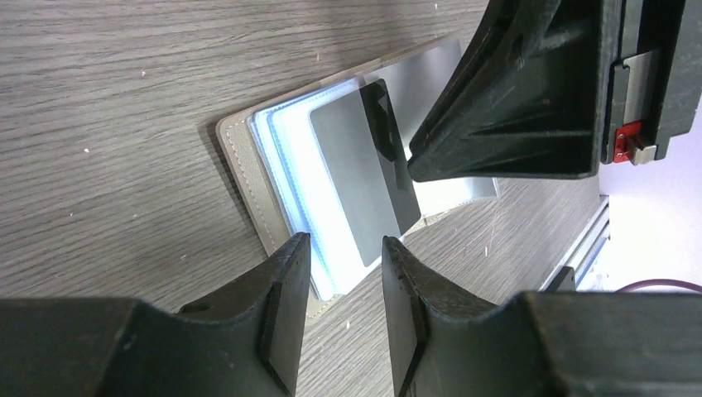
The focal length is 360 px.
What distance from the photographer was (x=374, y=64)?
19.8 centimetres

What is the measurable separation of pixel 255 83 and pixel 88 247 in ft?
0.289

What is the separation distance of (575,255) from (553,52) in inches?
17.24

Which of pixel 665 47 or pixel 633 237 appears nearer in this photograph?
pixel 665 47

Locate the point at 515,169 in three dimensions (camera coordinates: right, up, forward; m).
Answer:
(0.075, 0.014, 0.162)

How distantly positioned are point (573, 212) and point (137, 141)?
49.4cm

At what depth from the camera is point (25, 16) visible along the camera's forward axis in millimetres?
104

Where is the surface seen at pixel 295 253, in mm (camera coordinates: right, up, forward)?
(-19, -18, 120)

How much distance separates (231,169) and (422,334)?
4.22 inches

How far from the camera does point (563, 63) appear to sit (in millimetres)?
126

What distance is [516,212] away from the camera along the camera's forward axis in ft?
1.116

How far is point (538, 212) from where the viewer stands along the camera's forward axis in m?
0.379

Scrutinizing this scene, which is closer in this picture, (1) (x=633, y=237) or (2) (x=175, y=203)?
(2) (x=175, y=203)

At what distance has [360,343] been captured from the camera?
0.206 m

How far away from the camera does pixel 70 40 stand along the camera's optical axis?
111 mm

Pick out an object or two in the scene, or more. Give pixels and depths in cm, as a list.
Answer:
- grey credit card (352, 186): 17.6 cm

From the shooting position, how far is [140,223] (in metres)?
0.127
